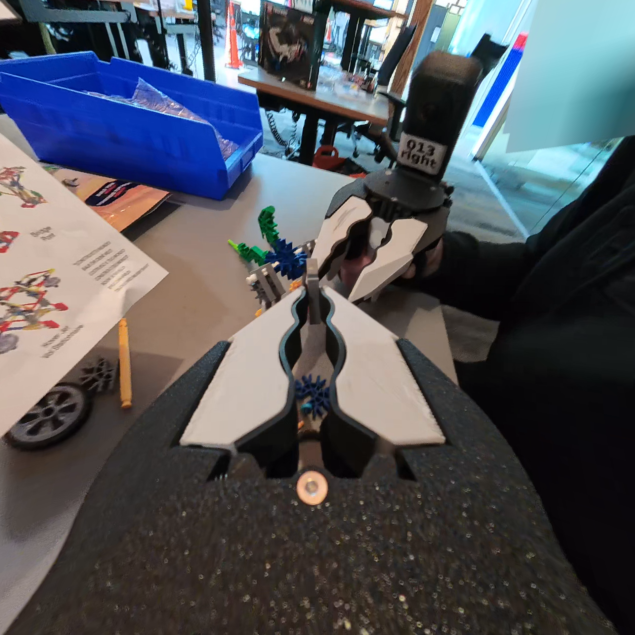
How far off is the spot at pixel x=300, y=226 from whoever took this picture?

41 cm.

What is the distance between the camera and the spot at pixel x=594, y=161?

326 cm.

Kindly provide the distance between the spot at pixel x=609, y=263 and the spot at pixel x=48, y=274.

38 cm.

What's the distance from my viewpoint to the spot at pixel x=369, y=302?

33 cm.

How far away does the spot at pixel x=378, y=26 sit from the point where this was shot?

387 cm.

